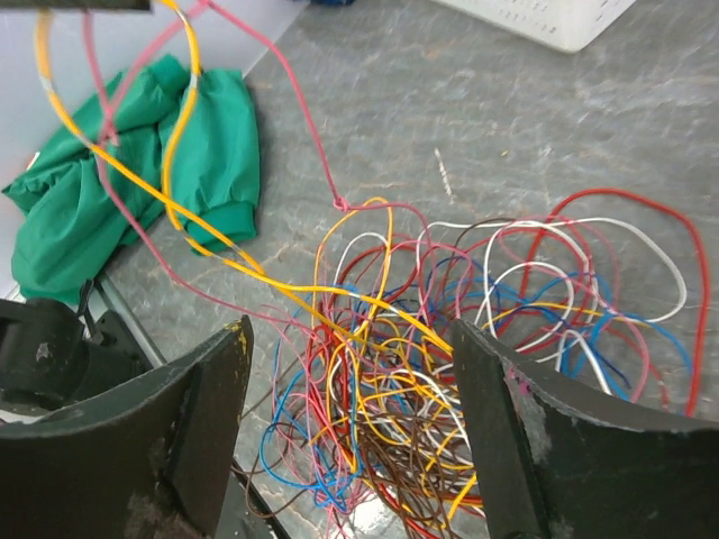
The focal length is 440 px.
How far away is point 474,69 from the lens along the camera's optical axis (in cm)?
44.5

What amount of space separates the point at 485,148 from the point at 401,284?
14.8 centimetres

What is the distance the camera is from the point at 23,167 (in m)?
0.571

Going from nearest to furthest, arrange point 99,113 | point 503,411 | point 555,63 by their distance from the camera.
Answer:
point 503,411, point 555,63, point 99,113

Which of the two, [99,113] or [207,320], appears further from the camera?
[99,113]

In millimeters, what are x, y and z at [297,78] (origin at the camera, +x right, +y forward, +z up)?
(-78, 567, 250)

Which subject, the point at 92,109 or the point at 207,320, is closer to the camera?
the point at 207,320

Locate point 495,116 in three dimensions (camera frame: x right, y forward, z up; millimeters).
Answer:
(130, 410, 145)

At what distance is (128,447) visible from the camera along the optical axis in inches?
2.74

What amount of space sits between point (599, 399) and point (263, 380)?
0.345 metres

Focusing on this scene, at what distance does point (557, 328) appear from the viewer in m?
0.305

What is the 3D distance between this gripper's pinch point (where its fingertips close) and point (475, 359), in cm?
4.4

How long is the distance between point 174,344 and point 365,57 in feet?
1.296

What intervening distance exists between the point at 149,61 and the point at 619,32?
567 millimetres

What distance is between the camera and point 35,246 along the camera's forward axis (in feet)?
1.629

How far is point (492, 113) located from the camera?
412mm

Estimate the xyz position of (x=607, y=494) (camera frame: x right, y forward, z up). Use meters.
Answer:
(0.035, 0.060, -0.031)

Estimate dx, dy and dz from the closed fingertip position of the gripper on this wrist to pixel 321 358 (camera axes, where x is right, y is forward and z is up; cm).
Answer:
(-2.7, 21.1, -5.1)

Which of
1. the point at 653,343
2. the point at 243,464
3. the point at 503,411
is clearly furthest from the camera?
the point at 243,464

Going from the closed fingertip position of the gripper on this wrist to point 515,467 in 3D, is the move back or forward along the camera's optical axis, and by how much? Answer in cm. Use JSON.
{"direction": "back", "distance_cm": 5.5}

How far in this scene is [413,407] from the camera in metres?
0.295

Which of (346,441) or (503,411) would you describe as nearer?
(503,411)

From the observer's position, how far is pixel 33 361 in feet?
1.110

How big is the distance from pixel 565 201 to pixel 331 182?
225 mm

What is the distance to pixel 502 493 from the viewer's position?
0.102 m

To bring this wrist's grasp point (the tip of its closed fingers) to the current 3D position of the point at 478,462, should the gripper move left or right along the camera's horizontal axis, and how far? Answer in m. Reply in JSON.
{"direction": "right", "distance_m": 0.036}

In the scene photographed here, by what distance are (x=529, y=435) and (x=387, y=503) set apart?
22.8 centimetres
